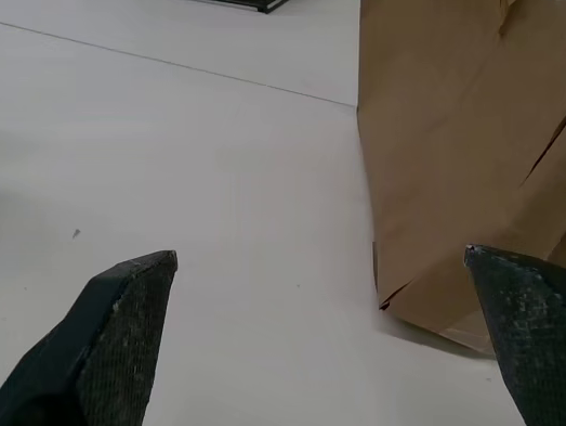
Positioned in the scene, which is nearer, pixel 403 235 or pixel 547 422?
pixel 547 422

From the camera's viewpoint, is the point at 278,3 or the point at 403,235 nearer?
the point at 403,235

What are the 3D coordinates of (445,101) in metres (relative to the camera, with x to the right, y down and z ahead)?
(0.069, -0.047, 0.182)

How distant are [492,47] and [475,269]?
0.10m

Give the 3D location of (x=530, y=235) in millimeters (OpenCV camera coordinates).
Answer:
(72, 7, 124)

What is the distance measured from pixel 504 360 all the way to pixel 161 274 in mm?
73

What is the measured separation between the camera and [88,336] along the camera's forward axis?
0.06m

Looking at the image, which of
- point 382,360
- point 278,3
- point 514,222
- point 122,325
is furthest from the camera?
point 278,3

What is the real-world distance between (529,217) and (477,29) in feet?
0.27

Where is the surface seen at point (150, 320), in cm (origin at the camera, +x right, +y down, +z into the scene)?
(-2.6, 2.1, 8.4)

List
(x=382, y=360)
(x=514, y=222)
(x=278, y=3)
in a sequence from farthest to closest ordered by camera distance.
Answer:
1. (x=278, y=3)
2. (x=382, y=360)
3. (x=514, y=222)

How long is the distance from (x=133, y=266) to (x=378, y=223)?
161 millimetres

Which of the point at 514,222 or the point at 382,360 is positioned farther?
the point at 382,360

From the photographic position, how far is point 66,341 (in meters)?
0.06

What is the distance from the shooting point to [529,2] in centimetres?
13.9

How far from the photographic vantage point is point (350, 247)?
0.756 ft

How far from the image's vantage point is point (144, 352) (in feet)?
0.26

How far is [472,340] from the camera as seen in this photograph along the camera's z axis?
0.18 meters

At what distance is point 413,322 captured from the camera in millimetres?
185

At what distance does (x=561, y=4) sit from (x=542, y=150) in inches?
1.74

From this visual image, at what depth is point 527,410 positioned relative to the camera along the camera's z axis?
0.250ft

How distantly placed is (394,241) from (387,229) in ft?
0.04

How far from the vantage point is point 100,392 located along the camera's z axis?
0.06m
